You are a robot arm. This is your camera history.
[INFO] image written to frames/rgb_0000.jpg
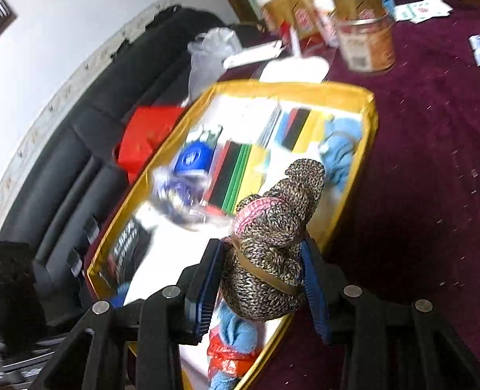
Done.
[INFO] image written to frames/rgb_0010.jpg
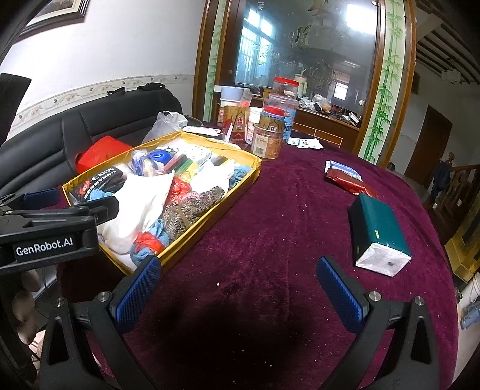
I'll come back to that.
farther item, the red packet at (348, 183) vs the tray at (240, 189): the red packet
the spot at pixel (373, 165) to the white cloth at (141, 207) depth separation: 395 millimeters
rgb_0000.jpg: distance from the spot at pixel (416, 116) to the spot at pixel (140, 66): 1205 millimeters
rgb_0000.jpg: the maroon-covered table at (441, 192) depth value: 154 millimeters
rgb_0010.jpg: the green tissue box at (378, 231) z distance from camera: 208 millimeters
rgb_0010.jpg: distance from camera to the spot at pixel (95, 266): 161 millimeters
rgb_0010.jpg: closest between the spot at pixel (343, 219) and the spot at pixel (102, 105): the spot at pixel (343, 219)
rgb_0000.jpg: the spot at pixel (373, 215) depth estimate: 182 millimeters
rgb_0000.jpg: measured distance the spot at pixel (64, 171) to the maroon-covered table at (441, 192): 1214 millimeters
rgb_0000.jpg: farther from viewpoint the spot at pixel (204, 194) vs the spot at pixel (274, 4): the spot at pixel (274, 4)
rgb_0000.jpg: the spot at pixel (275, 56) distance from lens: 363 millimeters
